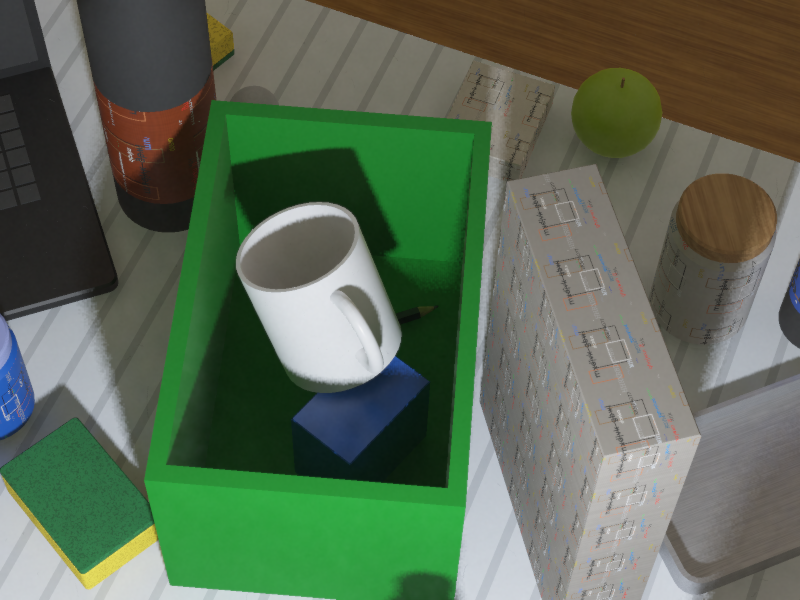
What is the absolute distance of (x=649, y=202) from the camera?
1391 mm

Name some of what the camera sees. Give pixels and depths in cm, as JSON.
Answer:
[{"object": "box", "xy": [508, 112], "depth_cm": 140.2}]

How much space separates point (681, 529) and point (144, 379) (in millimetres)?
414

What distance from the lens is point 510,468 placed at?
1224 mm

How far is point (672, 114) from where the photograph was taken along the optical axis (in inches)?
89.77

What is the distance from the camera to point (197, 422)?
3.927ft

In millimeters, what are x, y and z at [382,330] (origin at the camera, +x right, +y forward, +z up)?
(-12, 1180, -21)

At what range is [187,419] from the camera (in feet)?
3.765

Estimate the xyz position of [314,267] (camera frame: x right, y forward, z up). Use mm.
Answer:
(-61, 1222, 23)

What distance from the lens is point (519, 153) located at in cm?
138.0

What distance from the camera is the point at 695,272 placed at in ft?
4.065

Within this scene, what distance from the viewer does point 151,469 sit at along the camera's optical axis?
1069mm

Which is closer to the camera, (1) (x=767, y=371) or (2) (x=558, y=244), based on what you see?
(2) (x=558, y=244)

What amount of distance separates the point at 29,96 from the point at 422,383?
1.481 feet

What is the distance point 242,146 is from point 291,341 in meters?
0.168

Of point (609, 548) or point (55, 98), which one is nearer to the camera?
point (609, 548)

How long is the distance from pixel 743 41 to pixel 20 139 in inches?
49.25

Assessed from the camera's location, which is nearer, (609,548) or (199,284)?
(609,548)
